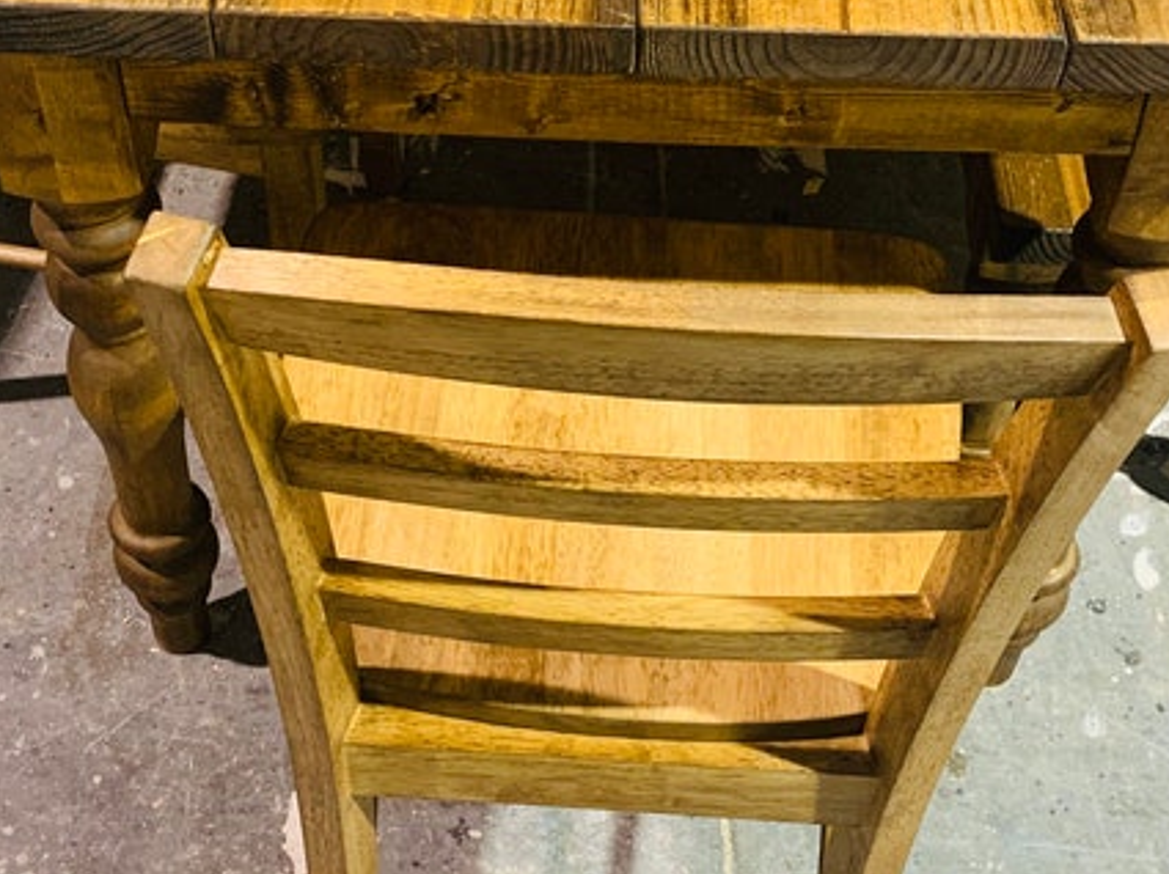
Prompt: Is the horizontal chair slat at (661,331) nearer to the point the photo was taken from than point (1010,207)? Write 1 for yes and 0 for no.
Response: 1

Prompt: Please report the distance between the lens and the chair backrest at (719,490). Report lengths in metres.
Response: 1.23 m

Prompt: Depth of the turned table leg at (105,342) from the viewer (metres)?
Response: 1.73 m

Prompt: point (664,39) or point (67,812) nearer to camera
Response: point (664,39)

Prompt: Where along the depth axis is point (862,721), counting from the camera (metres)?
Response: 1.48 m

